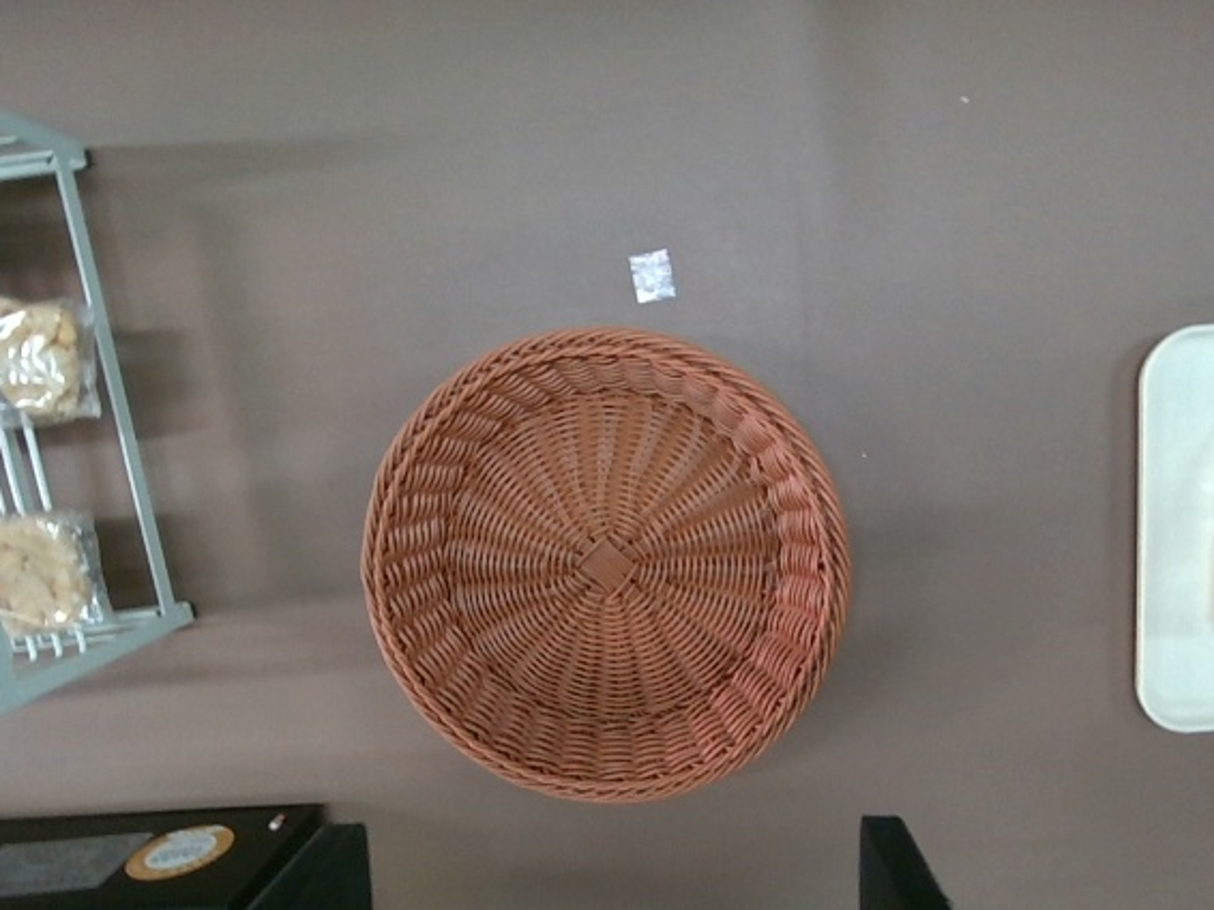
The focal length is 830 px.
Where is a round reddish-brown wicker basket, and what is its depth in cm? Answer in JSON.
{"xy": [610, 556], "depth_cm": 54.3}
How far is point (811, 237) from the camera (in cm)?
51.8
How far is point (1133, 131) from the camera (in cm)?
50.1
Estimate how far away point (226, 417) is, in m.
0.552
